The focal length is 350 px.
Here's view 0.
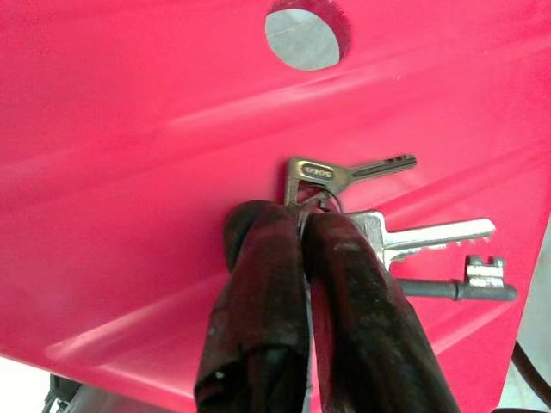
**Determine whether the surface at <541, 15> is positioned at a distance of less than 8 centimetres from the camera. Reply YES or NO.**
NO

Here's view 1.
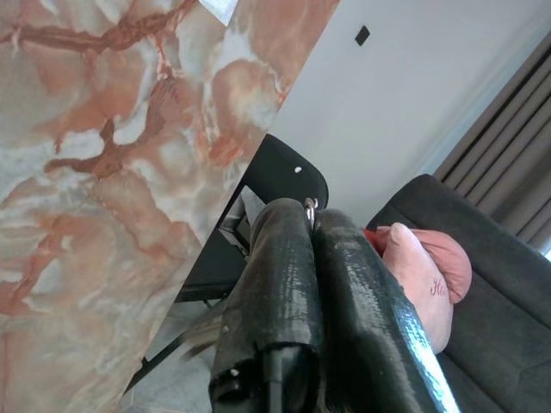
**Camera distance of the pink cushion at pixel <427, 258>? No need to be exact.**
92 centimetres

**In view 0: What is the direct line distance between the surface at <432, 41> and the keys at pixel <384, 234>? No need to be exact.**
8 centimetres

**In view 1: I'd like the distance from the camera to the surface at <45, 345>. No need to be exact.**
32 centimetres

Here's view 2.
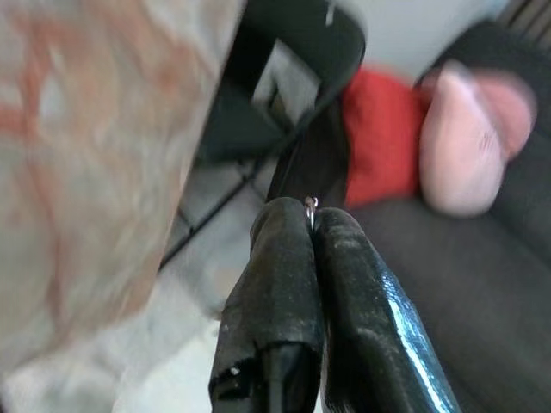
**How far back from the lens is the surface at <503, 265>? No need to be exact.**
83 centimetres

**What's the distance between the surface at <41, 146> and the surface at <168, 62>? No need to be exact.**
13 centimetres

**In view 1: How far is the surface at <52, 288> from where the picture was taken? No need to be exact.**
28 centimetres

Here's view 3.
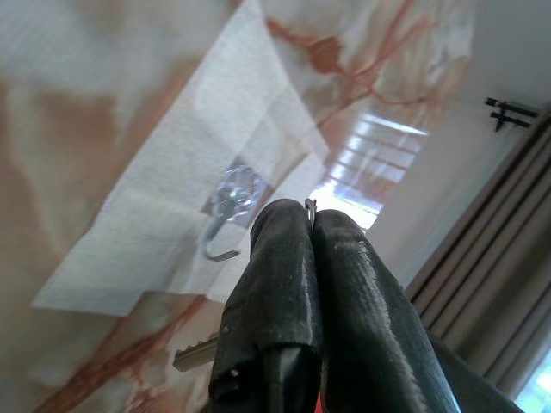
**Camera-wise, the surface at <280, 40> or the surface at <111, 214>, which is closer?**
the surface at <111, 214>

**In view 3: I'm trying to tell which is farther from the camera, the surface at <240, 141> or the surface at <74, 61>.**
the surface at <240, 141>

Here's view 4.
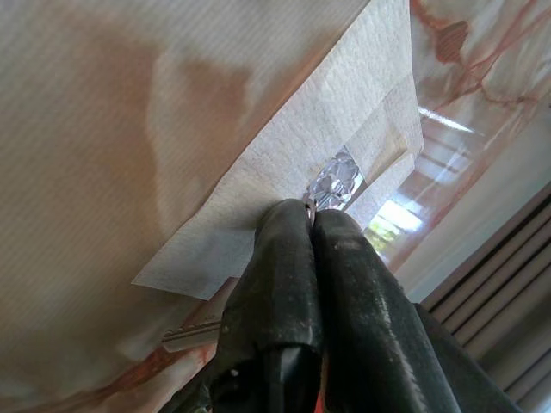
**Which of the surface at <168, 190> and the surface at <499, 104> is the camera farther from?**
the surface at <499, 104>

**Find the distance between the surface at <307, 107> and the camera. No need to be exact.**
9 centimetres

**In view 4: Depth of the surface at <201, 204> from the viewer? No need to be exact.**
9 centimetres

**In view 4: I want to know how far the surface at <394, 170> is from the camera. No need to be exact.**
16 centimetres

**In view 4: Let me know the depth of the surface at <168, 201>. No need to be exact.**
8 centimetres

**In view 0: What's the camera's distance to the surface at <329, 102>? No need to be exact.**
12 centimetres

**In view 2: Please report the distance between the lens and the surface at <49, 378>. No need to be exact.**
69 centimetres

